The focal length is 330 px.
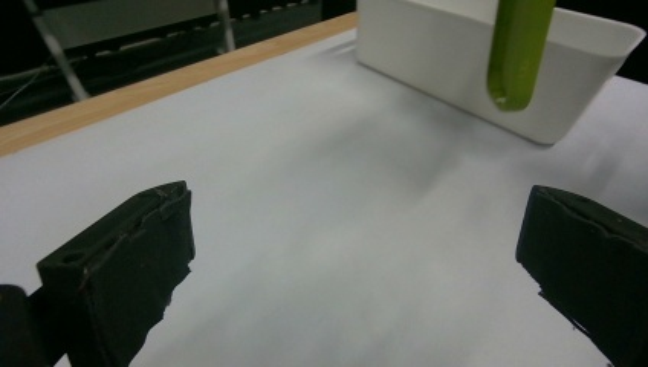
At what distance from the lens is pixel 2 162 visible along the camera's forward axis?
0.297 m

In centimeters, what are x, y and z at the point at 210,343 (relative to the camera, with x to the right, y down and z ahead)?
(-6.5, 9.2, 19.0)

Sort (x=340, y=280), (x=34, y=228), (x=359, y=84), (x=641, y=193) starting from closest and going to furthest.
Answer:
(x=340, y=280), (x=34, y=228), (x=641, y=193), (x=359, y=84)

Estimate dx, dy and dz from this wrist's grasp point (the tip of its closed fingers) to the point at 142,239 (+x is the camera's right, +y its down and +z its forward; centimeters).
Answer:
(-4.7, 0.4, -4.6)

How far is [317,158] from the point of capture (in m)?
0.308

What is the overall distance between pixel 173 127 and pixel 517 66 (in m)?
0.304

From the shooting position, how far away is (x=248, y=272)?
222 millimetres

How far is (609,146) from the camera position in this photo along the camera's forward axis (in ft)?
1.080

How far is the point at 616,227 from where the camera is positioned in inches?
2.61

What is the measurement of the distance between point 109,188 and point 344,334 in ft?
0.735

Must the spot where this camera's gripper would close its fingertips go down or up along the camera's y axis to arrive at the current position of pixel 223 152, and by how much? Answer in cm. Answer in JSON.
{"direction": "up", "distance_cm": 3.7}

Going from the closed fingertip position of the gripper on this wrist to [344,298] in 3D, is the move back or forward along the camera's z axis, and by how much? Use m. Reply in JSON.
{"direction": "forward", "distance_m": 0.097}

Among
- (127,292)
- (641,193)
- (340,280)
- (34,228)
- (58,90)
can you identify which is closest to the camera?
(127,292)

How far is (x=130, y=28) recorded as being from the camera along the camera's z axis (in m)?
1.470

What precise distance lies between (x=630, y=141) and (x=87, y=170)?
523 millimetres

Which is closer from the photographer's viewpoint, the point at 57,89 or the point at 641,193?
the point at 641,193

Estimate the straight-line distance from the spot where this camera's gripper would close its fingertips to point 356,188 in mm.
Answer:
167

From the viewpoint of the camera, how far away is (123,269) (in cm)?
6.2

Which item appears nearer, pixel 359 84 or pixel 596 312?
pixel 596 312

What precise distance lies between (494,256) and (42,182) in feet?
1.205

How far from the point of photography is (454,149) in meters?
0.322

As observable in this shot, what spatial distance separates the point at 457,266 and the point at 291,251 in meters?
0.116

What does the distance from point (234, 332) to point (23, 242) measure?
0.174 m

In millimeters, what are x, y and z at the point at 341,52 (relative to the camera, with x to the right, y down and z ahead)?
(25, -188, 474)

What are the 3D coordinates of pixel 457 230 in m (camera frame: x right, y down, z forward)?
(0.101, 0.035, 0.251)

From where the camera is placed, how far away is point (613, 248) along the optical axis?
0.064 m

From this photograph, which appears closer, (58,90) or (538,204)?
(538,204)
